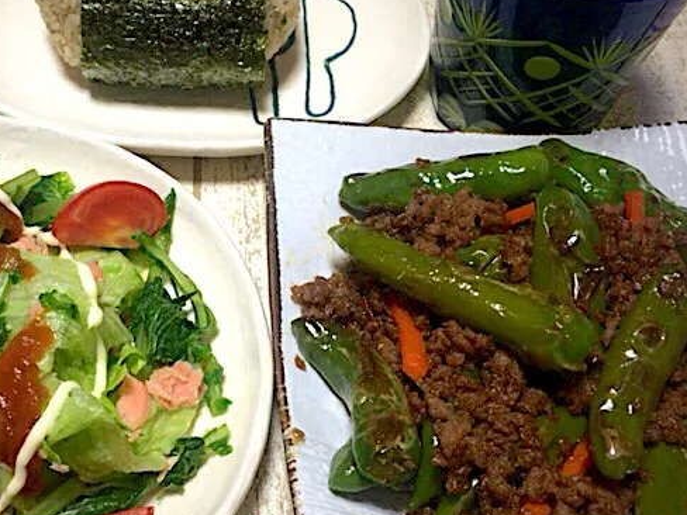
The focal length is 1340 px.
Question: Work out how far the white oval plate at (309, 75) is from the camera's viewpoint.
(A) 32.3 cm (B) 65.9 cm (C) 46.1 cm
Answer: (C)

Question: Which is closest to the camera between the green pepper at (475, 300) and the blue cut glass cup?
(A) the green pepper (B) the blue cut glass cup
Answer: (A)

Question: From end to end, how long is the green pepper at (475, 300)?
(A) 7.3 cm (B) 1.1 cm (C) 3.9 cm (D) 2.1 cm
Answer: (A)

